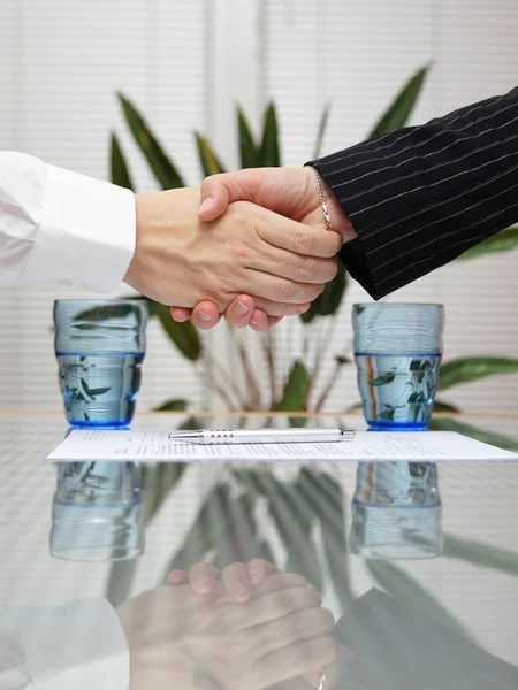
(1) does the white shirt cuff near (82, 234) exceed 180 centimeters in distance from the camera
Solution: no
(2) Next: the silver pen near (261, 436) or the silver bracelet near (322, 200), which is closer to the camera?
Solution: silver pen
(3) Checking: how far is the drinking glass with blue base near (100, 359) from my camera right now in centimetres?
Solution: 98.0
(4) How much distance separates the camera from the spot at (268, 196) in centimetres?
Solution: 107.3
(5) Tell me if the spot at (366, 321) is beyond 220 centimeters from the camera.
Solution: no
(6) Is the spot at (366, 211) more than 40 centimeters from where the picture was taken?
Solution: yes
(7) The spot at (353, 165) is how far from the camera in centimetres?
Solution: 100.8
